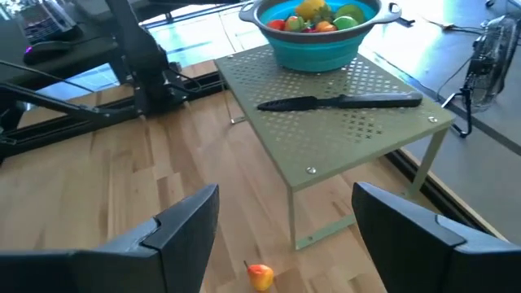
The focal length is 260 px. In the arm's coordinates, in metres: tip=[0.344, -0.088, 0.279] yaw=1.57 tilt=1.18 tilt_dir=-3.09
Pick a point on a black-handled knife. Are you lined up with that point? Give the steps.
Black-handled knife: at (371, 100)
Where the gripper would land if lowered straight down: below the picture
Offset right in the picture ≈ 0.113 m
Offset up in the picture ≈ 0.225 m
Picture right, in the arm's axes = (cos(yaw), sin(yaw)) = (cos(1.57), sin(1.57)) = (0.001, 1.000)
Picture up, in the arm's axes = (-sin(yaw), cos(yaw)) = (-1.000, 0.001)
Move = offset right * picture right + offset up * picture up = 0.113 * (0.001, 1.000) + 0.225 * (-1.000, 0.001) = (-0.225, 0.113) m
Goal = tip + move = (0.344, -0.088) + (-0.225, 0.113) = (0.119, 0.025) m
Length of the move = sqrt((-0.225)^2 + 0.113^2) = 0.252 m
Lined up (within 0.02 m)? 0.252 >= 0.02, so no
